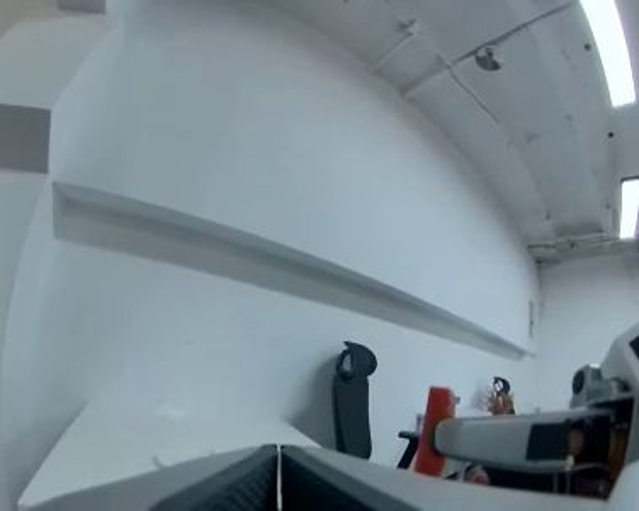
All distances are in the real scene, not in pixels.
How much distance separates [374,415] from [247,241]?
117.1cm

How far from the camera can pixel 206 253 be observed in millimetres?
947

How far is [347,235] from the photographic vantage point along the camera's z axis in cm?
118.6

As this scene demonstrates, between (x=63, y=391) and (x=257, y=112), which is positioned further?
(x=257, y=112)

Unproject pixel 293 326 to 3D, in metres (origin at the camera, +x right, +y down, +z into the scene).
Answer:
(-0.114, 0.313, 1.095)

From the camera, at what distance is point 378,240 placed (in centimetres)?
130.6

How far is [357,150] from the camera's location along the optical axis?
54.38 inches

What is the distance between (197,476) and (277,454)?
0.037 m

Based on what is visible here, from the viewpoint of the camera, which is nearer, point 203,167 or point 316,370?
point 203,167

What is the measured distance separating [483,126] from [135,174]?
2554 mm

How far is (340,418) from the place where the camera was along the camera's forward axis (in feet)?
2.840

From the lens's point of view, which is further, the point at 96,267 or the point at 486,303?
the point at 486,303

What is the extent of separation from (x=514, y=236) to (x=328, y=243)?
10.099 feet

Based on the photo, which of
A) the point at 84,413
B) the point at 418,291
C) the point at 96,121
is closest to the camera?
the point at 84,413

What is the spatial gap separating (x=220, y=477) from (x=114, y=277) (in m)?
0.956

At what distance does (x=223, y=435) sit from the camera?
25.86 inches

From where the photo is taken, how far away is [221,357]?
0.884 metres

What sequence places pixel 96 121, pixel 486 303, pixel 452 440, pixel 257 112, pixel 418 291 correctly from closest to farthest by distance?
pixel 452 440
pixel 96 121
pixel 257 112
pixel 418 291
pixel 486 303

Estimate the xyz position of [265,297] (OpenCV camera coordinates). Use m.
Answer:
(-0.223, 0.174, 1.049)

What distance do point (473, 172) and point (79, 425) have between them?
10.570 ft

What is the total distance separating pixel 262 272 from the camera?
1.067 metres

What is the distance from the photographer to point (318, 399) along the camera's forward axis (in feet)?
3.566

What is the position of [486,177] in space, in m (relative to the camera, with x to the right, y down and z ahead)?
(1.770, -0.894, 2.600)
